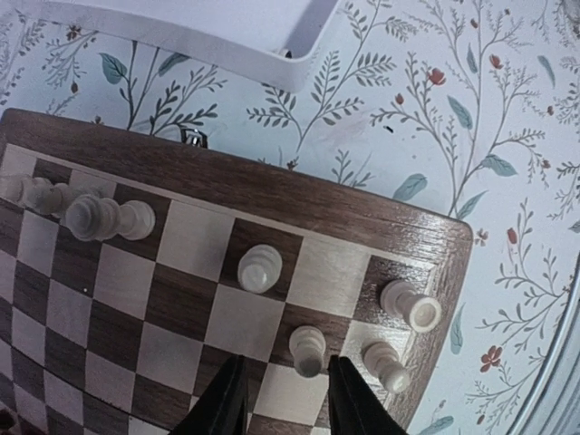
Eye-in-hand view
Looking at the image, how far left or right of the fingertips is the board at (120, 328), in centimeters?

It comes to 8.2 centimeters to the left.

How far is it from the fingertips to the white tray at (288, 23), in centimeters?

The white tray at (288, 23) is 17.6 centimeters away.

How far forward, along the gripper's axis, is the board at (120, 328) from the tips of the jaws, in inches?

Approx. 1.2 inches.

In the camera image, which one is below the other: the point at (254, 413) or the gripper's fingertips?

In the camera image, the point at (254, 413) is below the gripper's fingertips.

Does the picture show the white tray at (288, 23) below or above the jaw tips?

The white tray at (288, 23) appears above the jaw tips in the picture.

